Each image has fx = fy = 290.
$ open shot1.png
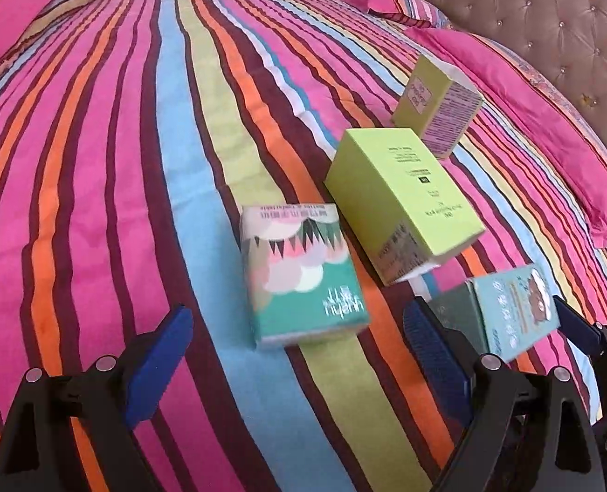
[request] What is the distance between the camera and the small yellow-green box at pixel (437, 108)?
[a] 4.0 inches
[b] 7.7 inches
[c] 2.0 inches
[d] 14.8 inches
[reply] b
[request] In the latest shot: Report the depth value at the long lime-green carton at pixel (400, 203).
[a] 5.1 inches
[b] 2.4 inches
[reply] a
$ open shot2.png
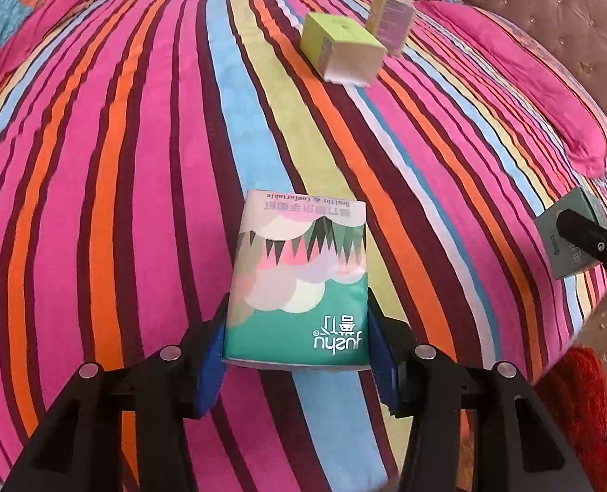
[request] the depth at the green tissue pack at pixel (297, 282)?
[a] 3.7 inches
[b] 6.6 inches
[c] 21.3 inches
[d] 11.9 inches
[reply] a
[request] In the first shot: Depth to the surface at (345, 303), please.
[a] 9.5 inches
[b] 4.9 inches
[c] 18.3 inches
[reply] b
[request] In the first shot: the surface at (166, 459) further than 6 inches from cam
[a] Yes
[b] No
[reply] b
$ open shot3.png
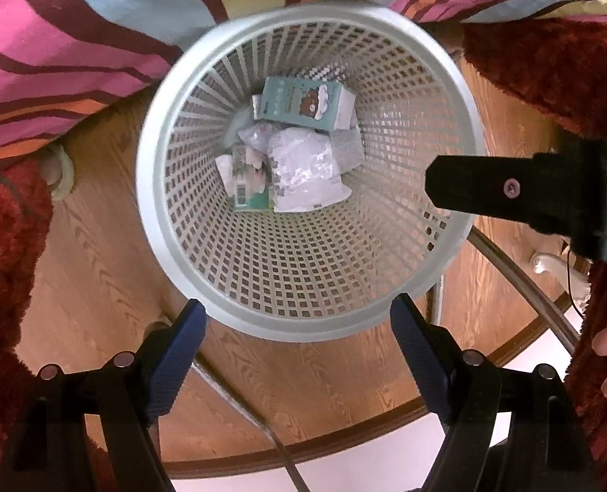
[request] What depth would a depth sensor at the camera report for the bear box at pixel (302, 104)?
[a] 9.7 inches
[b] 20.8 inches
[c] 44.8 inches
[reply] a
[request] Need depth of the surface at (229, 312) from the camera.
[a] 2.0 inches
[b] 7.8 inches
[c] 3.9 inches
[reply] b
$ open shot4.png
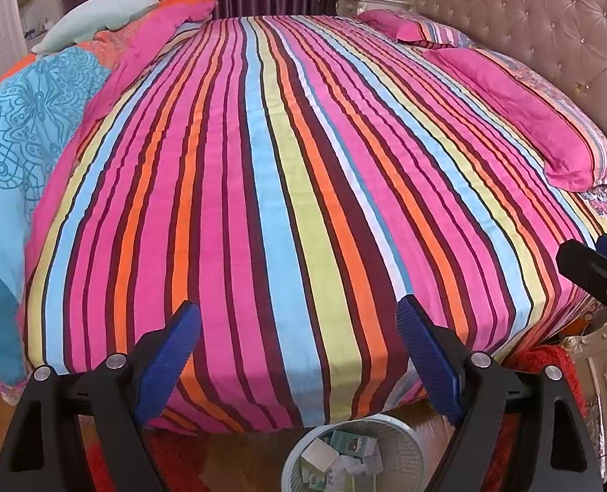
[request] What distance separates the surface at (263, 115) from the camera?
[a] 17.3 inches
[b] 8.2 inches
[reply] a
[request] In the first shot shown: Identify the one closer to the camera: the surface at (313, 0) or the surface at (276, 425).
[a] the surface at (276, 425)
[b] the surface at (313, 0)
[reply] a
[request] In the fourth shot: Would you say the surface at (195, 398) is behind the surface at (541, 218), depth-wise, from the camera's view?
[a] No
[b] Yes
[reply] a
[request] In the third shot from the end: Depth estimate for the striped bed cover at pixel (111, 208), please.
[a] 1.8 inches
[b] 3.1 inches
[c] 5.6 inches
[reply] c
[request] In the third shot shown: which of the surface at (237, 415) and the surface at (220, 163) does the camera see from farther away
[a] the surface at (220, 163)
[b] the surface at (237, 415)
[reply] b
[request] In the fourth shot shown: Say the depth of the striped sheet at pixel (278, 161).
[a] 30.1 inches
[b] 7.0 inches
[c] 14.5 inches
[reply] c
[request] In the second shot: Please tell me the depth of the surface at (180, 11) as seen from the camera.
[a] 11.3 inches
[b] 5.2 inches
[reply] a
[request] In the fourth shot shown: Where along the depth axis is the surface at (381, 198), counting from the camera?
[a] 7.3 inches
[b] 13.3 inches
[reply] b
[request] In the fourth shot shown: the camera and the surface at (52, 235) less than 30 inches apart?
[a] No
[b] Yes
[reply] b
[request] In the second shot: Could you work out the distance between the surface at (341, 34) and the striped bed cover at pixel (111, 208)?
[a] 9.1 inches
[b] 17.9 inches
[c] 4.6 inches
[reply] a
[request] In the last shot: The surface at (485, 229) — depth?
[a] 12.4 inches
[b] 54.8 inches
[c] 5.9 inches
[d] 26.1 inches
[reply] a
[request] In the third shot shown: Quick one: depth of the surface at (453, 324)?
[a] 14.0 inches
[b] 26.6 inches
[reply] b
